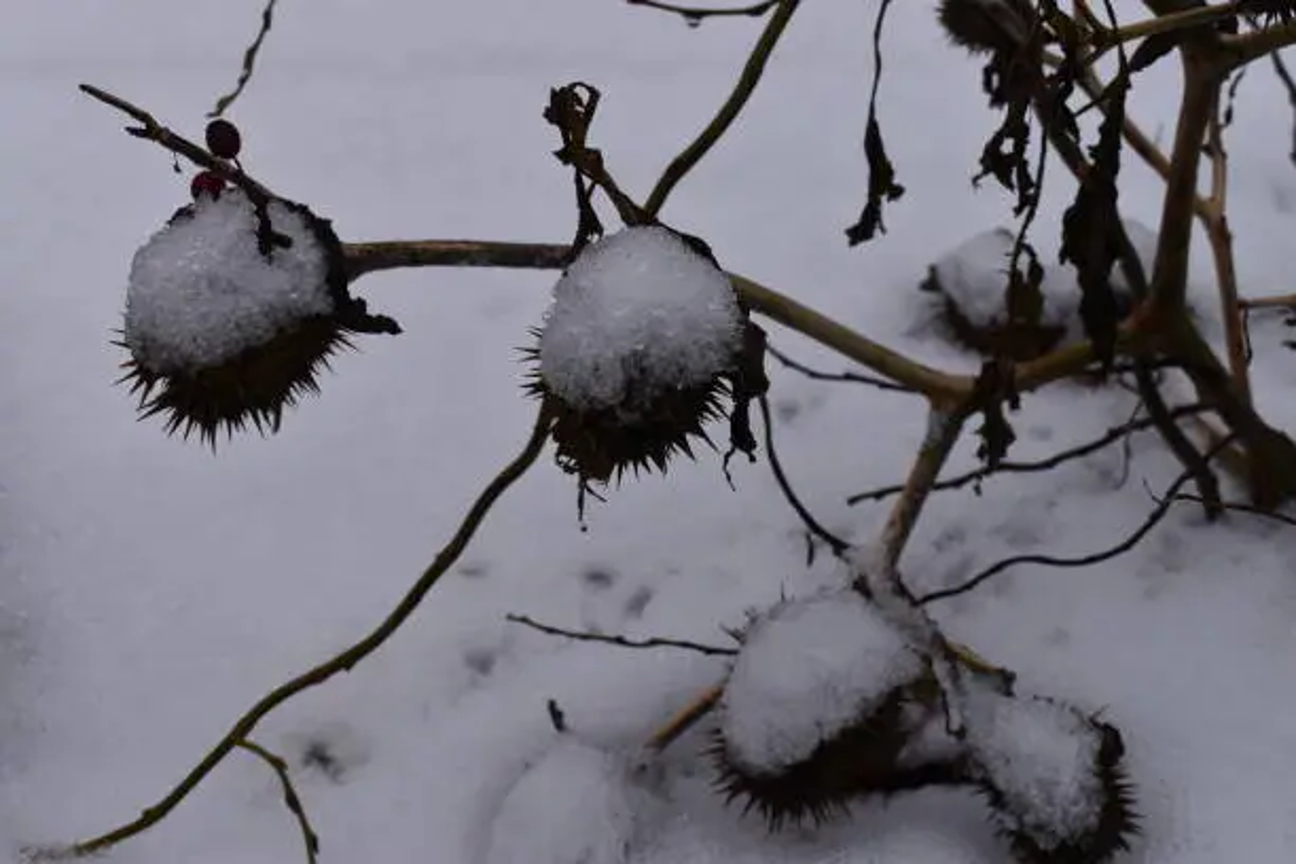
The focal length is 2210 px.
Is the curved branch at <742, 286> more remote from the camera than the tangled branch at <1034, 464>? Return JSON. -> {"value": false}
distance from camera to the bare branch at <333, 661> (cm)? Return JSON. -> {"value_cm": 45.1}
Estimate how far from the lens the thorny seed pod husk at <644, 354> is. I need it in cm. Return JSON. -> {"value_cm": 35.5}
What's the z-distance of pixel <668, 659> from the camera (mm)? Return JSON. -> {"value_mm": 566}
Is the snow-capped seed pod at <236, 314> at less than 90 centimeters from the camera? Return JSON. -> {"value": true}
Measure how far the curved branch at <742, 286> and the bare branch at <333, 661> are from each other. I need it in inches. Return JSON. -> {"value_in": 4.5}
